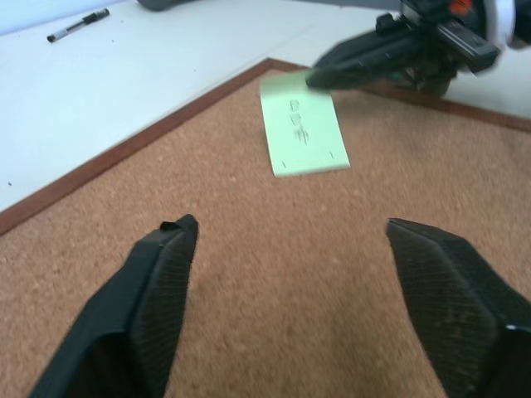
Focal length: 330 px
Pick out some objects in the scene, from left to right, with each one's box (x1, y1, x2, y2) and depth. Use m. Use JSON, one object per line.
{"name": "brown cork board", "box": [0, 68, 531, 398], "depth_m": 0.150}
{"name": "black marker pen", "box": [46, 8, 110, 43], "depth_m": 0.518}

